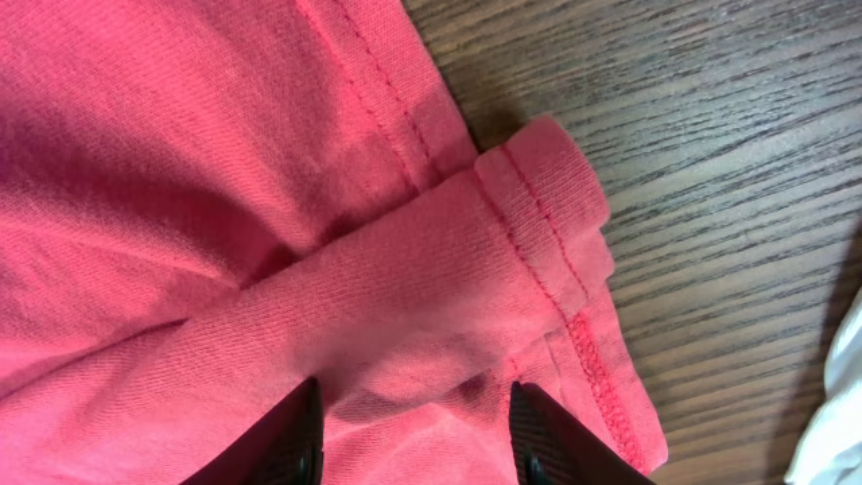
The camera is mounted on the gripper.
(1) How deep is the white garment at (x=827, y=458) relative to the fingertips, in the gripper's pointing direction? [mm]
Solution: 24
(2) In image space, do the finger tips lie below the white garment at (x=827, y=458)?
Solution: no
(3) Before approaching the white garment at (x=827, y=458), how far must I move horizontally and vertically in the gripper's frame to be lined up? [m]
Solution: right 0.125, down 0.047
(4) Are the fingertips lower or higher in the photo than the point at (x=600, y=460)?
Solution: higher
